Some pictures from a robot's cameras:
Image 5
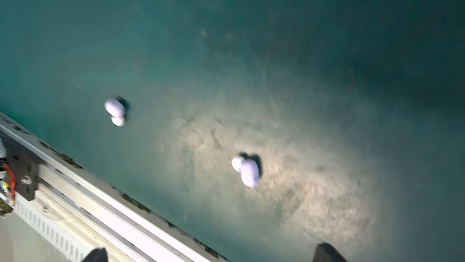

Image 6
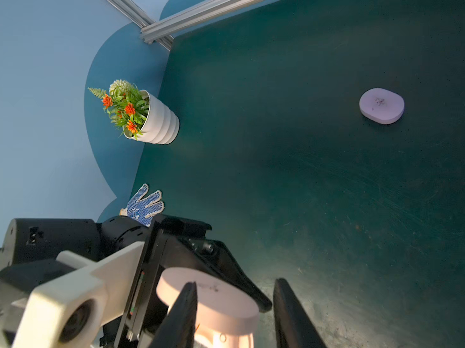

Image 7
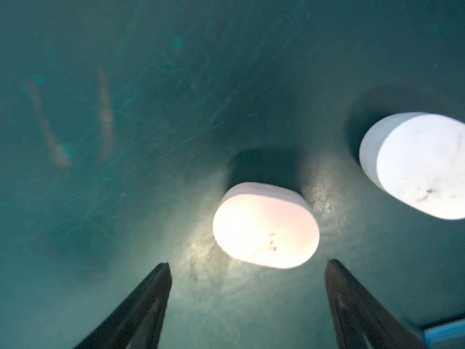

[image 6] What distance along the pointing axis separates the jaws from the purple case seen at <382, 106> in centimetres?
26.2 cm.
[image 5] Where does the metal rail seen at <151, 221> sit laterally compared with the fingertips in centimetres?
Left: 5.6 cm.
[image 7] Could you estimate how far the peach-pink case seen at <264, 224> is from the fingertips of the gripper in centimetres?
2.5 cm.
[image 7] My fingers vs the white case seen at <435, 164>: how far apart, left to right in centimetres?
Right: 9.1 cm.
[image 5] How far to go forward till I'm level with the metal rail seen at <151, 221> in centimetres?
15.1 cm.
